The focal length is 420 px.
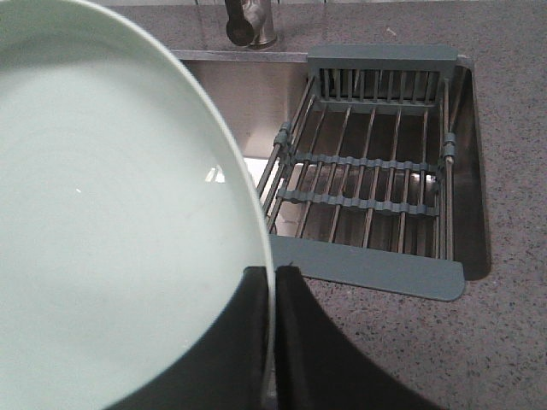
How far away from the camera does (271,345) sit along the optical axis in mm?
106

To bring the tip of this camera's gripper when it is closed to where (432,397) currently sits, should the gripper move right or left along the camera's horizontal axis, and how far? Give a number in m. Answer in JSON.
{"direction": "right", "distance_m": 0.094}

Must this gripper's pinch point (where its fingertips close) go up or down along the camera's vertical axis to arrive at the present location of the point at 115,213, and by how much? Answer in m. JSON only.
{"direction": "up", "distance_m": 0.022}

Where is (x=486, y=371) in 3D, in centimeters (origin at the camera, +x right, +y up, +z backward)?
(12.8, -10.7, -25.2)

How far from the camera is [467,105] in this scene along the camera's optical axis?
0.47 metres

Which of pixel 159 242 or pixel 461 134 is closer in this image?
pixel 159 242

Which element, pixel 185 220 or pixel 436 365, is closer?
pixel 185 220

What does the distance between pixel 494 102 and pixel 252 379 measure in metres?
0.47

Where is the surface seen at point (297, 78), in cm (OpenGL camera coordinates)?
(3.9, 16.0, -60.1)

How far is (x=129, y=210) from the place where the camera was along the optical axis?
0.14 meters

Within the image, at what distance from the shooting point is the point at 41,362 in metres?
0.15

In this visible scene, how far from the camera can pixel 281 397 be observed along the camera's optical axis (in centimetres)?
8.7

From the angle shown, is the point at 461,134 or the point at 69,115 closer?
the point at 69,115

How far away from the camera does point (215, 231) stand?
5.44 inches

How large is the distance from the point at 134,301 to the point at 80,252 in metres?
0.03

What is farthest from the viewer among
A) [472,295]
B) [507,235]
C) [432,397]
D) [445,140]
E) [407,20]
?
[407,20]

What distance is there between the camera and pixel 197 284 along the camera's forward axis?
0.456 ft

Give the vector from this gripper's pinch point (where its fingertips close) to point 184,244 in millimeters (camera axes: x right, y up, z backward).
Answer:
(-29, 12, -20)

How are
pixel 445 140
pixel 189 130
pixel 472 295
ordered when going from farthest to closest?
pixel 445 140
pixel 472 295
pixel 189 130

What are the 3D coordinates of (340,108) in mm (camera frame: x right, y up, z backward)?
(100, 118, -602)

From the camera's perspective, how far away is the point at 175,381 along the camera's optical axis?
0.212 feet

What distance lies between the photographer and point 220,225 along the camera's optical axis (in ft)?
0.45

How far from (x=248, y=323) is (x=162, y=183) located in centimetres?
7.1

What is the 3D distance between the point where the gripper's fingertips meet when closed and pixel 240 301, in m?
0.03

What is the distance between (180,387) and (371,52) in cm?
55.1

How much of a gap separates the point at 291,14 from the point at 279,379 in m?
0.67

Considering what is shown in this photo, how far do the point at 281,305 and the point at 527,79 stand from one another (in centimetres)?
49.6
